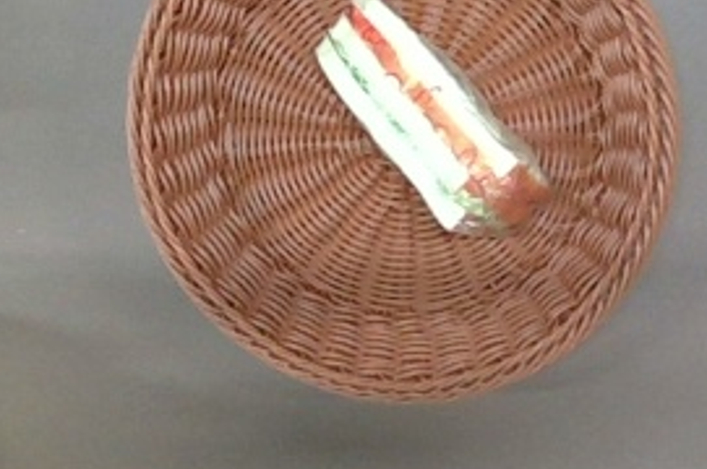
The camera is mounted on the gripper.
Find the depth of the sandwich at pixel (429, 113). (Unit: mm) About 490 mm
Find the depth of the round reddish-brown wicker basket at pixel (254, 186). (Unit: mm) About 586 mm
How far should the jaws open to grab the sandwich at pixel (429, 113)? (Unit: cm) About 5.2 cm
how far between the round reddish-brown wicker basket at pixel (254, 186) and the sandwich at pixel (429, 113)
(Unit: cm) About 14.6 cm
